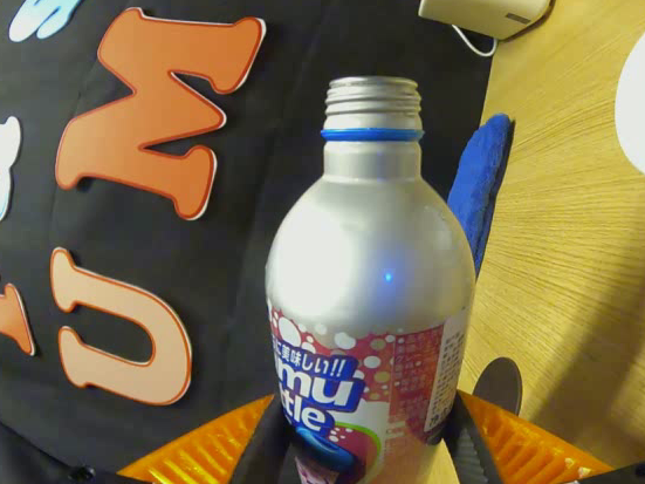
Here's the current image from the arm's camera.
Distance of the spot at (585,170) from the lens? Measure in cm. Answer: 22.0
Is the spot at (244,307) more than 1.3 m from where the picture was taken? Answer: No.
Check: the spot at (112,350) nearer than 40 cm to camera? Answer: No.
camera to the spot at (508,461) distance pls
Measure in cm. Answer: 8.2
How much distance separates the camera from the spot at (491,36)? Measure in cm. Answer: 46.2
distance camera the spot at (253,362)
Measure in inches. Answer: 22.2
